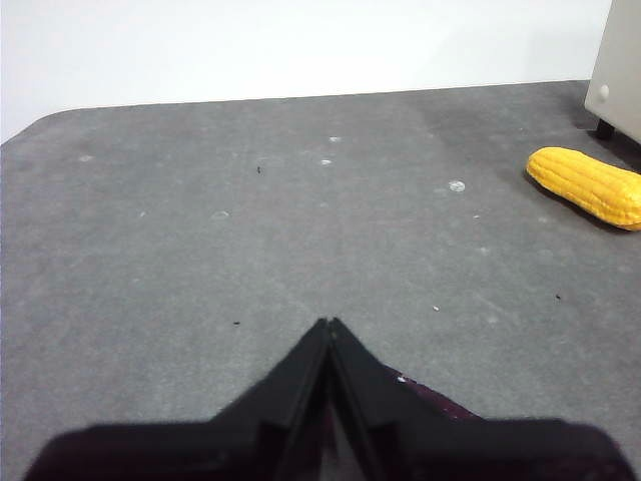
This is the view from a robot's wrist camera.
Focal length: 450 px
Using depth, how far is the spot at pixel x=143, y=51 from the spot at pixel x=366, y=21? 33.4 cm
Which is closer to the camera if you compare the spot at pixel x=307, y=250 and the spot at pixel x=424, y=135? The spot at pixel x=307, y=250
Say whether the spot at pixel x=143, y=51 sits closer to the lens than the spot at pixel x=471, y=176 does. No
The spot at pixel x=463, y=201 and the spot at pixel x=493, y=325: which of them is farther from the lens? The spot at pixel x=463, y=201
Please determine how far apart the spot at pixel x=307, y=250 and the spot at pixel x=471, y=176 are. 20.6 cm
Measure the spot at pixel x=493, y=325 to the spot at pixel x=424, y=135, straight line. 33.3 cm
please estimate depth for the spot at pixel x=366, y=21 68.2 cm
